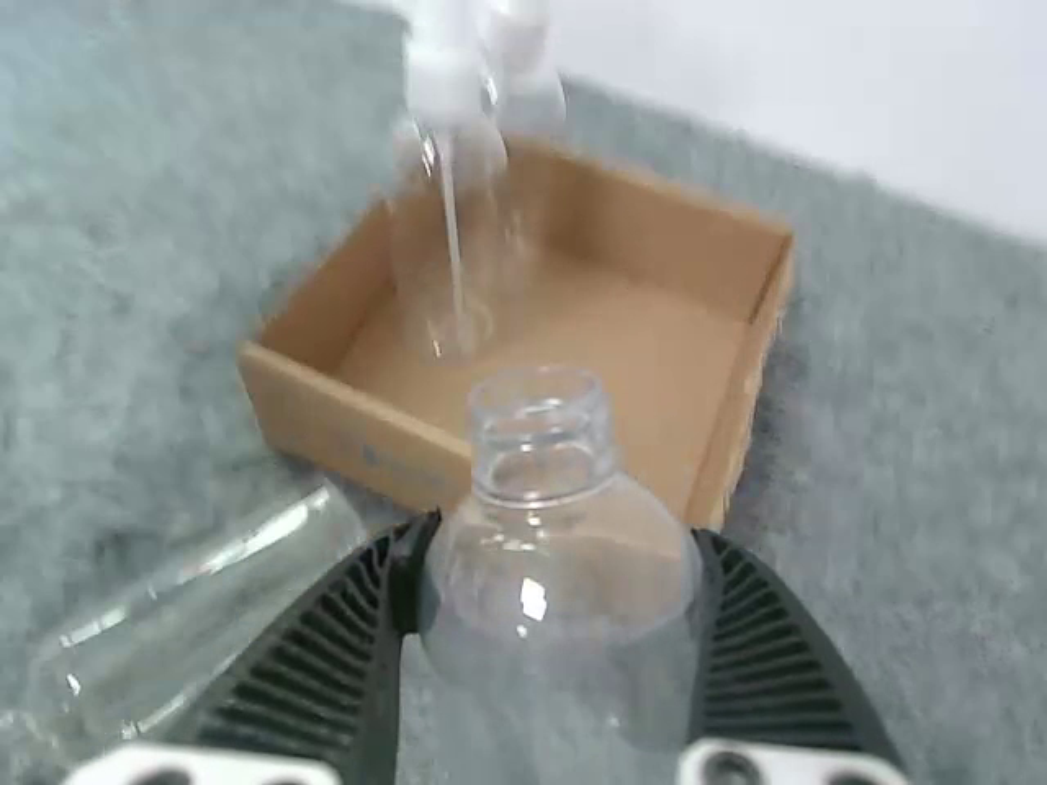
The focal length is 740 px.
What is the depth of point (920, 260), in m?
0.385
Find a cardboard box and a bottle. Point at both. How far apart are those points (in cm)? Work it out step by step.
Cardboard box: pixel (663, 282), depth ≈ 34.5 cm
Bottle: pixel (558, 605), depth ≈ 10.4 cm
Difference across the image ≈ 9.9 cm
Depth difference = 34.5 − 10.4 = 24.1 cm
Total distance = √(difference across the image² + depth difference²) = √(9.9² + 24.1²) = 26.1 cm
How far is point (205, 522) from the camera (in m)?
0.257
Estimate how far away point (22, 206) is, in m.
0.342
